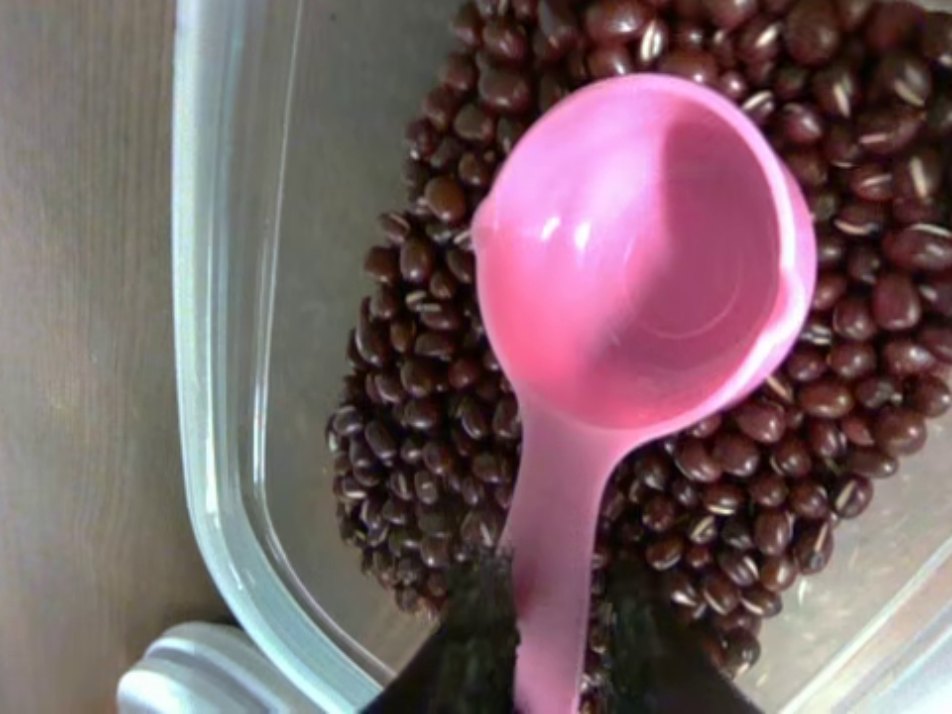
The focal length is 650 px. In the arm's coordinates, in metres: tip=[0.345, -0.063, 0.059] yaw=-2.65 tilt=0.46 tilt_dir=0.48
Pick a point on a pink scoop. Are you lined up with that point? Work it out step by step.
Pink scoop: at (635, 260)
Where the gripper would land: (569, 590)
Offset right in the image ≈ -0.001 m
Offset up in the image ≈ 0.043 m
Image right, in the arm's axes = (cos(yaw), sin(yaw)) = (cos(-2.65), sin(-2.65)) = (-0.882, -0.472)
Image up, in the arm's axes = (-sin(yaw), cos(yaw)) = (0.472, -0.882)
Move = offset right * image right + offset up * image up = -0.001 * (-0.882, -0.472) + 0.043 * (0.472, -0.882) = (0.021, -0.037) m
Goal = tip + move = (0.345, -0.063) + (0.021, -0.037) = (0.366, -0.100) m
Length of the move = sqrt(0.021^2 + (-0.037)^2) = 0.043 m
Lined up (within 0.02 m)? 0.043 >= 0.02, so no
